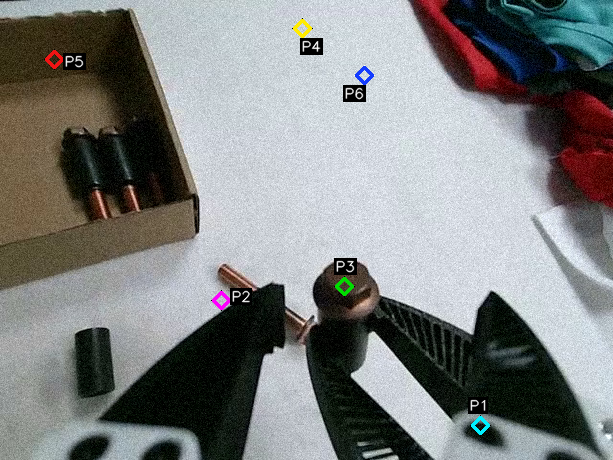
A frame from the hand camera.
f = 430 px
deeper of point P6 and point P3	point P6
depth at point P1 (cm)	7.4
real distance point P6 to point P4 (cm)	7.3
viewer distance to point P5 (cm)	30.3
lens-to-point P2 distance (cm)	27.7
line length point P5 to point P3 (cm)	28.8
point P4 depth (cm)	39.8
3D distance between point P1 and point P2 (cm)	22.0
